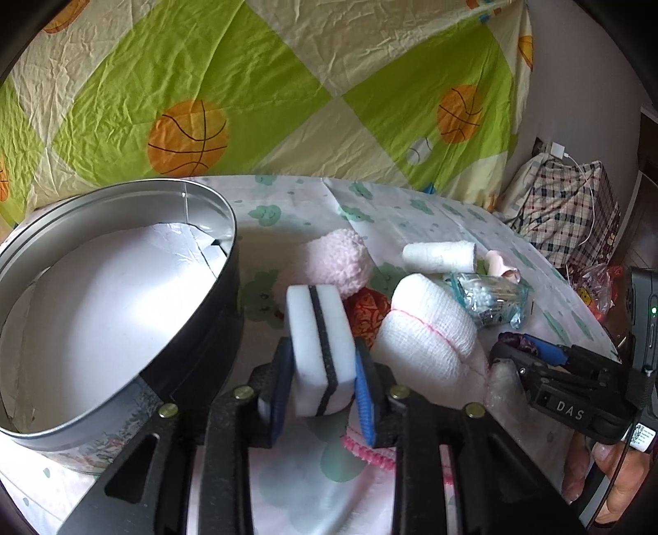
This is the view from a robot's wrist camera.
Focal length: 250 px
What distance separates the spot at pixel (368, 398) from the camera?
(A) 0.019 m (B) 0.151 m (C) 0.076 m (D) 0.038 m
(C)
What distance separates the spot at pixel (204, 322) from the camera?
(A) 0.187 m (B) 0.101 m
(B)
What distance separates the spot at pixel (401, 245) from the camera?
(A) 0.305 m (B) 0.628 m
(A)
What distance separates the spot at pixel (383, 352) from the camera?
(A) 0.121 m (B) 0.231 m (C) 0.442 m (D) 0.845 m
(A)
